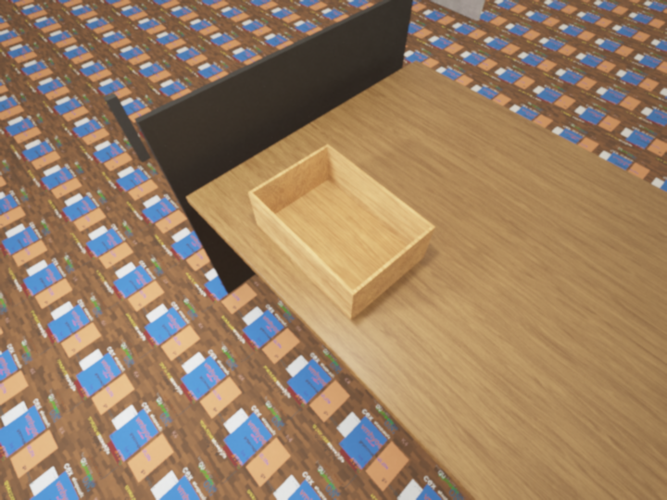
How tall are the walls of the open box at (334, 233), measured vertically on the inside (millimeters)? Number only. 133
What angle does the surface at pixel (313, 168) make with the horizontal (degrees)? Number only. 90
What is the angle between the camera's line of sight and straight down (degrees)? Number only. 33
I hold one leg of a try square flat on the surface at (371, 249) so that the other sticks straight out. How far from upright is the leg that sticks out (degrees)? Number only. 0
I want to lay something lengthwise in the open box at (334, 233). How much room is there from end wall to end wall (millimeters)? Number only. 381
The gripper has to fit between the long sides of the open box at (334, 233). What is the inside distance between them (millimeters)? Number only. 260
